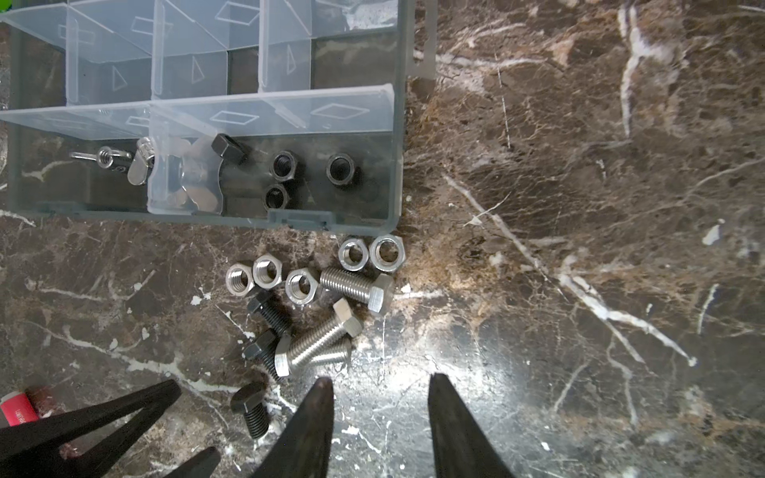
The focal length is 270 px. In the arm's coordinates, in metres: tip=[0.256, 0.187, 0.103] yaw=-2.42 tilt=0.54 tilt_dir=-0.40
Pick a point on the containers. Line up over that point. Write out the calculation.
Containers: at (397, 124)
Going straight down, the gripper lands at: (413, 316)
Offset right in the picture ~ -0.001 m
Offset up in the picture ~ 0.105 m
Picture right, in the arm's axes = (cos(yaw), sin(yaw)) = (cos(-2.42), sin(-2.42)) = (-0.751, -0.661)
Picture up, in the arm's axes = (-sin(yaw), cos(yaw)) = (0.661, -0.751)
Move = offset right * picture right + offset up * picture up = -0.001 * (-0.751, -0.661) + 0.105 * (0.661, -0.751) = (0.070, -0.078) m
Target = tip + move = (0.256, 0.187) + (0.070, -0.078) = (0.326, 0.109) m
Length of the move = sqrt(0.070**2 + (-0.078)**2) = 0.105 m
Already lined up (within 0.02 m)? 0.105 >= 0.02, so no
